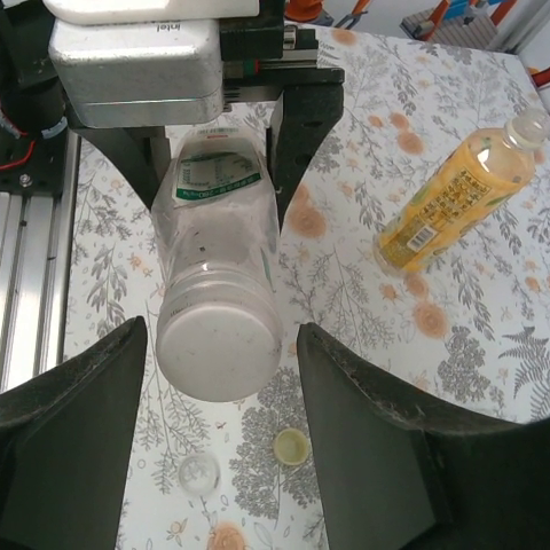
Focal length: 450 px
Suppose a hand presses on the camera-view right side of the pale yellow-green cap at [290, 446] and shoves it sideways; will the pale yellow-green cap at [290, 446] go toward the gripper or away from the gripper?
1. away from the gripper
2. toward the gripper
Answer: 2. toward the gripper
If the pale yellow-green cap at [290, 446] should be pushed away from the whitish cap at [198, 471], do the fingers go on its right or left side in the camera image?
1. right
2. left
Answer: 2. left
